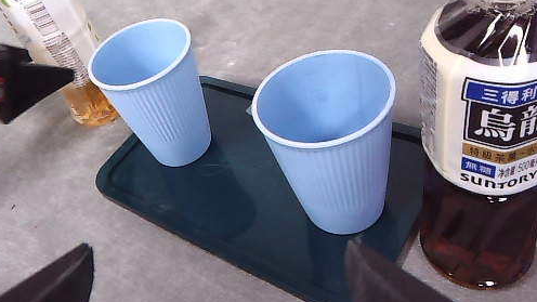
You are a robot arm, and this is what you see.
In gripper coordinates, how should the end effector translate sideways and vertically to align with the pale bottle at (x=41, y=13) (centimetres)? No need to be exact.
You'd move 14 centimetres to the left and 3 centimetres up.
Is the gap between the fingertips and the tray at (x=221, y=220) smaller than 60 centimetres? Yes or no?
Yes
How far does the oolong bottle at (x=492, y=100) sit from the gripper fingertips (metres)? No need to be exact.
Roughly 0.13 metres.
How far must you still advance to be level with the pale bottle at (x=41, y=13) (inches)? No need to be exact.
The pale bottle at (x=41, y=13) is 11 inches ahead.
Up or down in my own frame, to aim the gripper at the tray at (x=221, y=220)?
To aim directly at the tray at (x=221, y=220), the end effector must shift, in its own frame, down.
